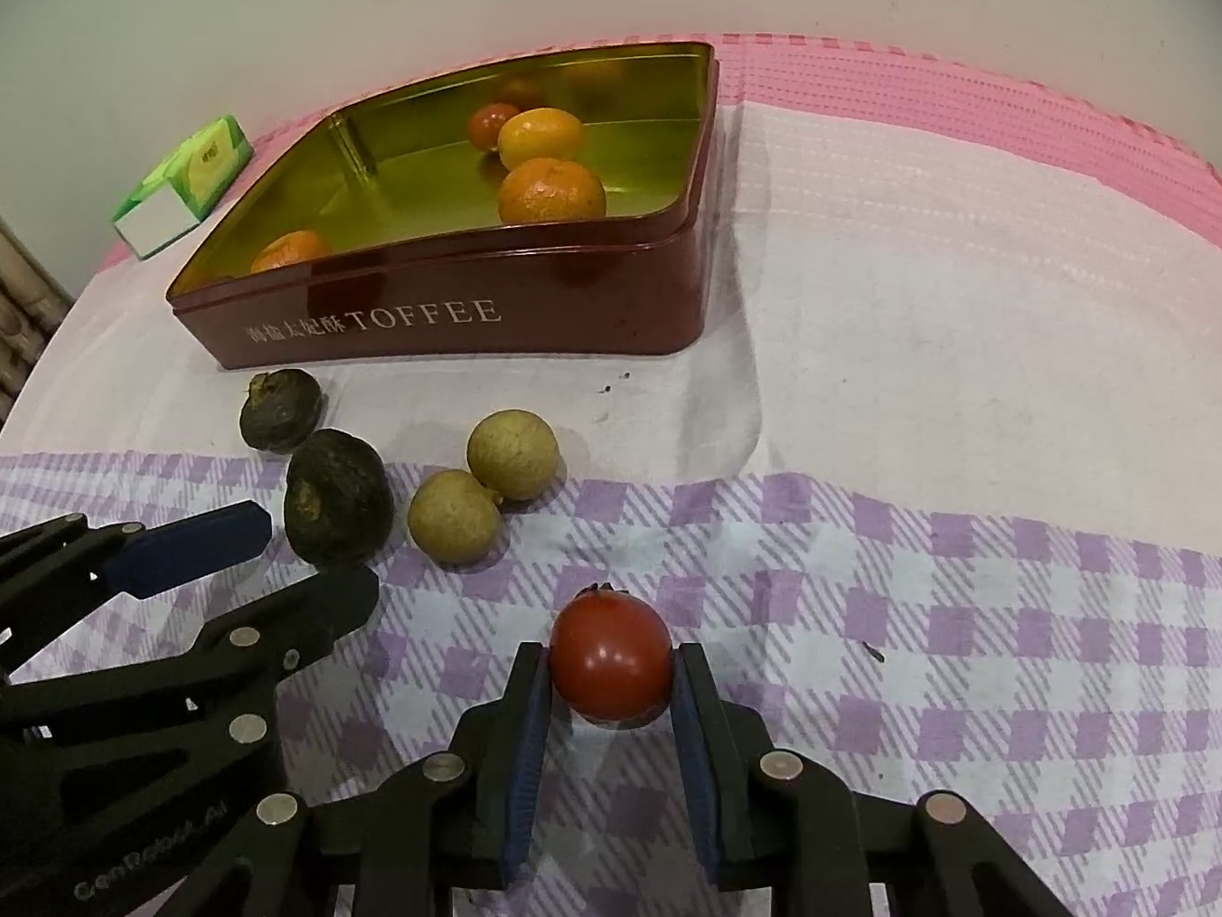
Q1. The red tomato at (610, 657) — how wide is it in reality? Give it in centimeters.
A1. about 2.6 cm

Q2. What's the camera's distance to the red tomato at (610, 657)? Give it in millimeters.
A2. about 110 mm

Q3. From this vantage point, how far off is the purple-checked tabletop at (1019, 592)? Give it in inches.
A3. about 4.6 in

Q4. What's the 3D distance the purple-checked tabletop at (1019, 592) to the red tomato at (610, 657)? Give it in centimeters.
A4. about 10.9 cm

